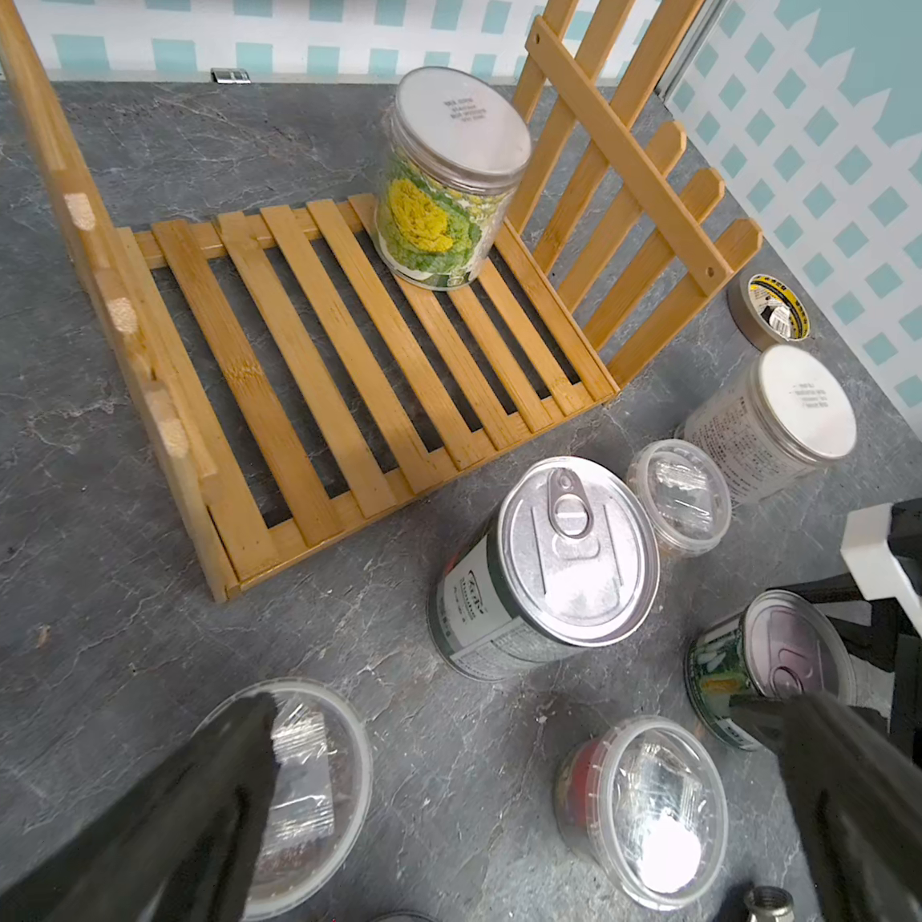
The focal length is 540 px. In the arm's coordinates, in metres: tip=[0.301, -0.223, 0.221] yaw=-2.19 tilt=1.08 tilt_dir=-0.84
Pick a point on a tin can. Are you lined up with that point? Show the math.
Tin can: pixel (774, 653)
Spot straight below the gripper: (363, 767)
Error right in the picture ≈ 0.214 m
Error up in the picture ≈ 0.054 m
Picture right, in the arm's axes = (cos(yaw), sin(yaw)) = (cos(-2.19), sin(-2.19)) = (-0.580, -0.814)
Picture up, in the arm's axes = (-sin(yaw), cos(yaw)) = (0.814, -0.580)
Move = error right × picture right + error up × picture up = 0.214 × (-0.580, -0.814) + 0.054 × (0.814, -0.580) = (-0.080, -0.206) m
Goal = tip + move = (0.301, -0.223) + (-0.080, -0.206) = (0.221, -0.429) m
Length of the move = √((-0.080)² + (-0.206)²) = 0.221 m
Lined up (within 0.02 m)? 0.221 ≥ 0.02, so no
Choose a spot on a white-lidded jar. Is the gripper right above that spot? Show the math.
White-lidded jar: pixel (774, 429)
Spot straight below the gripper: (363, 767)
Error right in the picture ≈ 0.222 m
Error up in the picture ≈ 0.178 m
Picture right, in the arm's axes = (cos(yaw), sin(yaw)) = (cos(-2.19), sin(-2.19)) = (-0.580, -0.814)
Picture up, in the arm's axes = (-sin(yaw), cos(yaw)) = (0.814, -0.580)
Move = error right × picture right + error up × picture up = 0.222 × (-0.580, -0.814) + 0.178 × (0.814, -0.580) = (0.016, -0.284) m
Goal = tip + move = (0.301, -0.223) + (0.016, -0.284) = (0.317, -0.507) m
Length of the move = √(0.016² + (-0.284)²) = 0.284 m
Lined up (within 0.02 m)? 0.284 ≥ 0.02, so no
